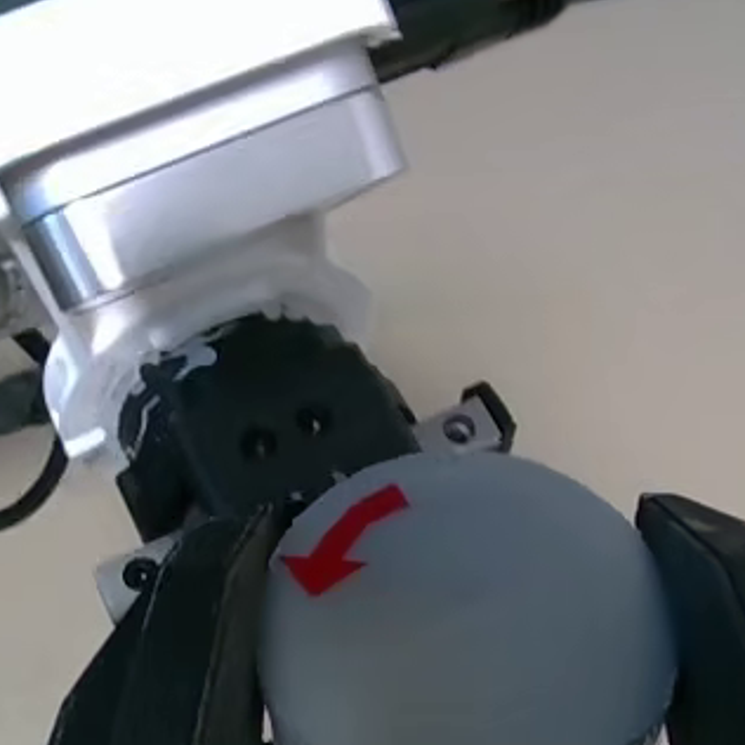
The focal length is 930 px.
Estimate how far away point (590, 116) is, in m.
0.609
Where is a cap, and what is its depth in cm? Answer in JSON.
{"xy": [458, 607], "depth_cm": 11.1}
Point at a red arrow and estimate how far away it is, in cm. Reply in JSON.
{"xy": [345, 536], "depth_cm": 12.5}
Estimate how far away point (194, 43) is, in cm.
10.5
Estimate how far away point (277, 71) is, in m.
0.111
